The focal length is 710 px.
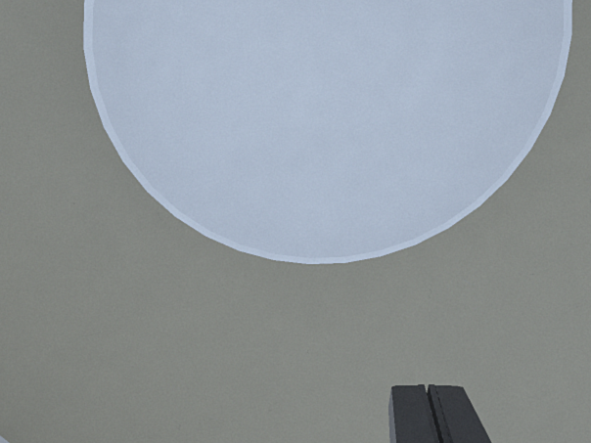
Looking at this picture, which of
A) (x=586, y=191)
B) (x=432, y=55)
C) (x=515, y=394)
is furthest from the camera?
(x=515, y=394)

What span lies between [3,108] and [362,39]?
0.152m

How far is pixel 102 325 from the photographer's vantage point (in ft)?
1.165

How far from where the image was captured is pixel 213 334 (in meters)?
0.362

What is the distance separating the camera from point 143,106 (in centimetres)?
27.3

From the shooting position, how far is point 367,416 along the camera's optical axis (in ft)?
1.297

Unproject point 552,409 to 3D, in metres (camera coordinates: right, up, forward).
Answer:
(0.145, -0.106, 0.399)

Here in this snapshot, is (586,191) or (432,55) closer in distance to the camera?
(432,55)

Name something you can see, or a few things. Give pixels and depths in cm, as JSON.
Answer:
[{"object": "bowl", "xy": [324, 105], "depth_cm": 29.8}]

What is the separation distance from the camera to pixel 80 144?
306mm

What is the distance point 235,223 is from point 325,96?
65mm

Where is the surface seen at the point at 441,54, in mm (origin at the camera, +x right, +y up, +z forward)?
(60, 68, 287)

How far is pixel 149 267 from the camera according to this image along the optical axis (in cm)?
33.9

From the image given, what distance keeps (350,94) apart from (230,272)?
0.106 metres

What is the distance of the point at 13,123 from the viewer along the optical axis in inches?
11.80

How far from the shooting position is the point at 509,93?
0.277 m

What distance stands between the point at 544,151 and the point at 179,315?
19.1 cm
